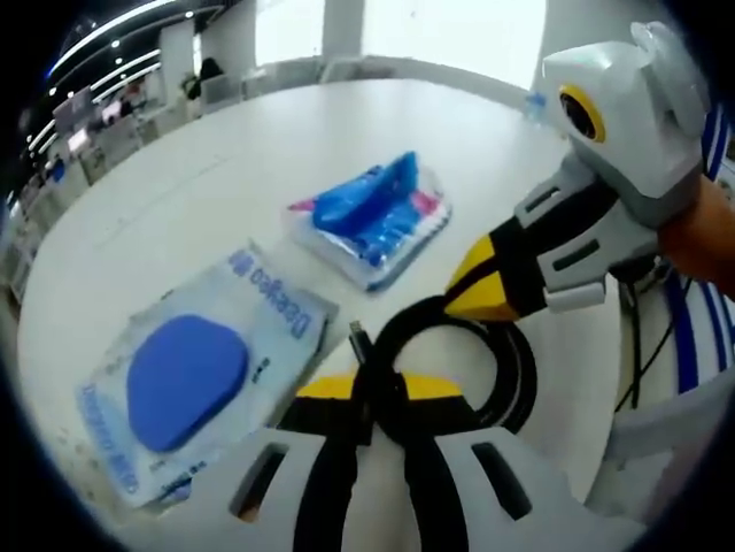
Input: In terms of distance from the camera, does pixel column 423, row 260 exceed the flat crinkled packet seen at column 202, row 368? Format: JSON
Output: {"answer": true}
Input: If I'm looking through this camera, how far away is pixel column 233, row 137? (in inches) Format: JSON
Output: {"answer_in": 15.0}
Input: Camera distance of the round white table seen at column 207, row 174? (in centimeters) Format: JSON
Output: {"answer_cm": 27.8}
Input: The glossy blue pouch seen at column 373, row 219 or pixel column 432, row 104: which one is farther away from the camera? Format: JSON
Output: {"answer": "pixel column 432, row 104"}
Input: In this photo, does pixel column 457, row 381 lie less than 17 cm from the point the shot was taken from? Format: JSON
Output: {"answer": true}
